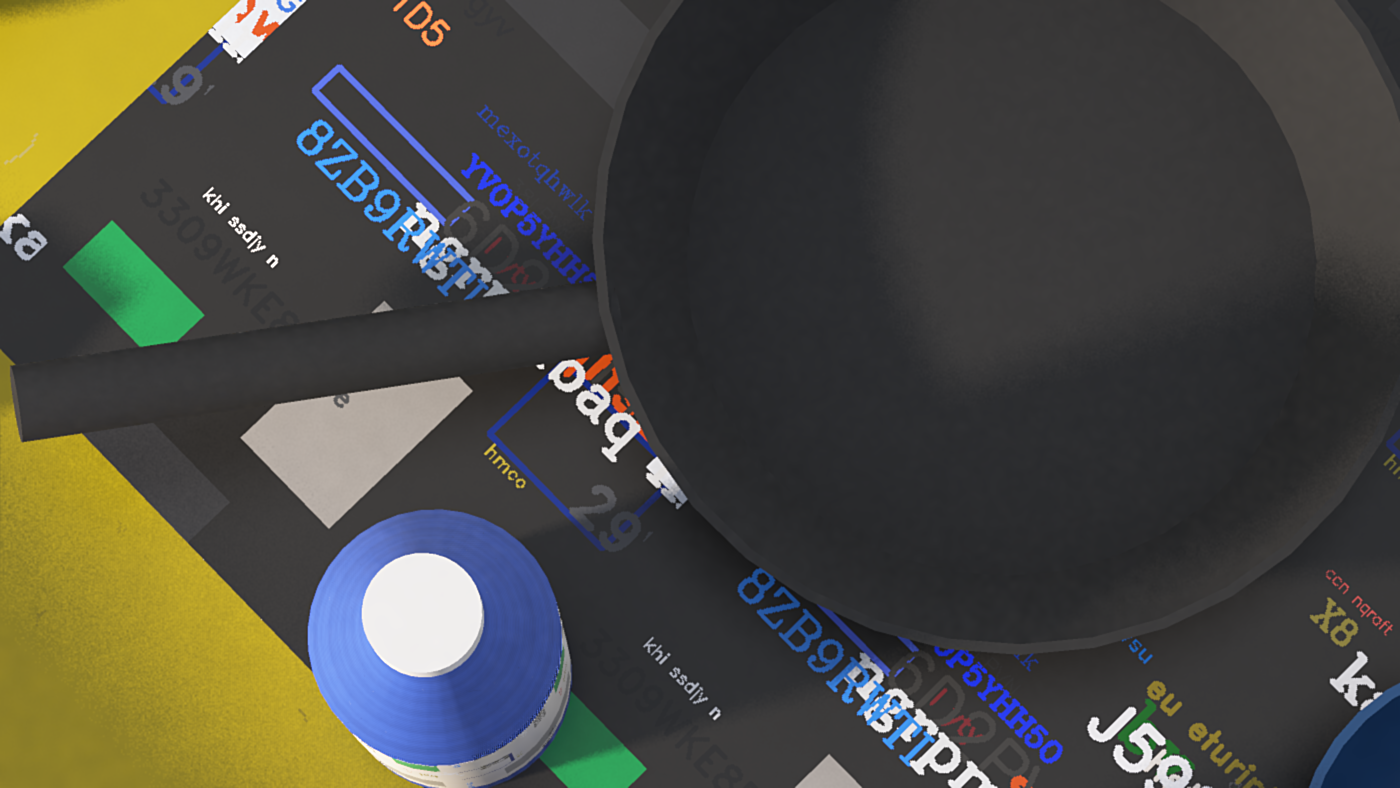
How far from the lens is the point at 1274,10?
127.5cm

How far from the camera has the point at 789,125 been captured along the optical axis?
4.241 ft

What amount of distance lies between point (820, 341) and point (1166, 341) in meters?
0.10

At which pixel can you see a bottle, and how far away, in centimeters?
(442, 649), 108.9 centimeters

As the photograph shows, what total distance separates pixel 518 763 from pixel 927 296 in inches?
7.31

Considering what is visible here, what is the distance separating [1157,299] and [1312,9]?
3.79 inches

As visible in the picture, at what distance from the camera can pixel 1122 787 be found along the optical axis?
4.157 feet

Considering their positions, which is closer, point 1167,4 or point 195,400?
point 195,400

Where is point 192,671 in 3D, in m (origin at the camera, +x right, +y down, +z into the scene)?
(-0.148, 0.081, 1.271)

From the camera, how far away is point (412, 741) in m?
1.13

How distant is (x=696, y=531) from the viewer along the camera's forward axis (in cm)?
127.8

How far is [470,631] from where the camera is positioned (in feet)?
3.57

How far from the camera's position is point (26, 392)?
1207 mm

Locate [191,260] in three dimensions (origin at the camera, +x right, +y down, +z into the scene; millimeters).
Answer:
(-150, -39, 1289)

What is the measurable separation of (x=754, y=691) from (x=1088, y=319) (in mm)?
147

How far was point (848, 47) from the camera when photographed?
1296 millimetres
